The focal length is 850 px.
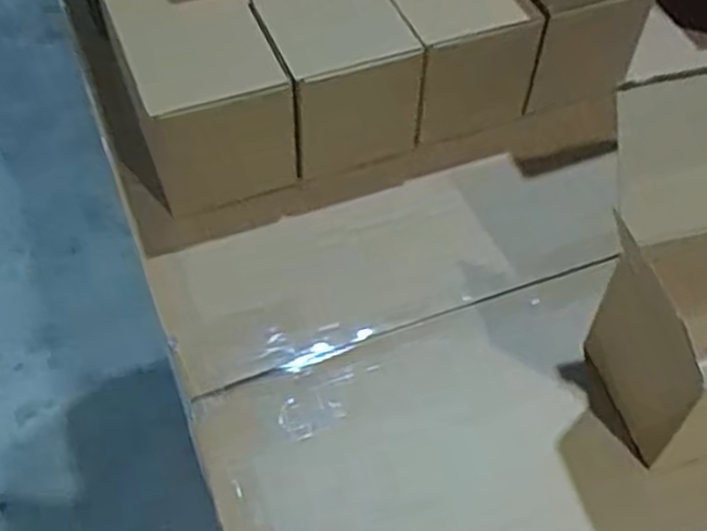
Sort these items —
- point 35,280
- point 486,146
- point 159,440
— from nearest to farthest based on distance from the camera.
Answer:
point 486,146 < point 159,440 < point 35,280

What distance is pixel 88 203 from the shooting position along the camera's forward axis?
1499mm

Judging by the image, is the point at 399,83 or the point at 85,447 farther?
the point at 85,447

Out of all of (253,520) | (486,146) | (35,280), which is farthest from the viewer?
(35,280)

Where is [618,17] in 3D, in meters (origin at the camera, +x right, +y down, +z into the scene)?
(0.190, -0.177, 0.605)

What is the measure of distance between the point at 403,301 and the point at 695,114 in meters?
0.207

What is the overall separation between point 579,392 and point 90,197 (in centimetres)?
117.6

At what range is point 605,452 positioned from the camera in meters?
0.494

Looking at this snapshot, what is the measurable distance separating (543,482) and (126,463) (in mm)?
882

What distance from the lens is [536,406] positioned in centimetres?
50.7

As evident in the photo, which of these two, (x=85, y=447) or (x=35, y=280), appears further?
(x=35, y=280)

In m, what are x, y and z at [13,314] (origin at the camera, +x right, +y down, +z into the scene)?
(-0.544, 0.078, 1.368)

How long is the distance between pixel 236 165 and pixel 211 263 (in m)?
0.068

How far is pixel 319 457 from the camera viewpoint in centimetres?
49.4

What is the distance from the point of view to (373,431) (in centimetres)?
50.0

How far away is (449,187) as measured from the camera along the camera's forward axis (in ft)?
1.954

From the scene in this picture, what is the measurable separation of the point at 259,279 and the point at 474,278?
141mm

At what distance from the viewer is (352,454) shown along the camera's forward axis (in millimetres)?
493

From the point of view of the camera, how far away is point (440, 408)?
0.506 meters

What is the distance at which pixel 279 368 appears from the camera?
520 millimetres

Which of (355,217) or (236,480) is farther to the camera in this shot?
(355,217)

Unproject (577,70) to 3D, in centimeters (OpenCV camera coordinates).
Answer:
(16.6, -14.5, 62.5)

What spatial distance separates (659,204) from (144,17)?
36.5cm
